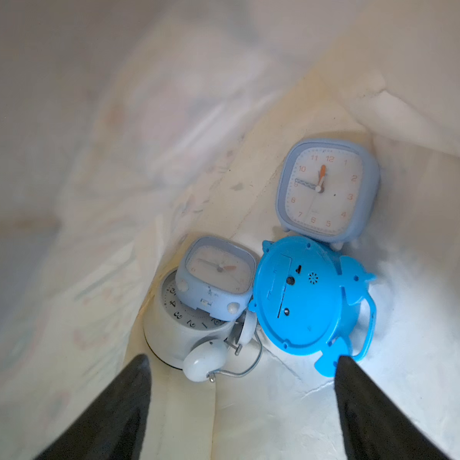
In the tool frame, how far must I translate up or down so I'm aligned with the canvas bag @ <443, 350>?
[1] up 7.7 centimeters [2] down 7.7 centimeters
2
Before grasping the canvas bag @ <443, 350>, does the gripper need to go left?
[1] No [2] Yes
1
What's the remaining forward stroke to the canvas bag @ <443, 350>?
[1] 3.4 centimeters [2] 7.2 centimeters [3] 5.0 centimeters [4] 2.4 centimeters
2
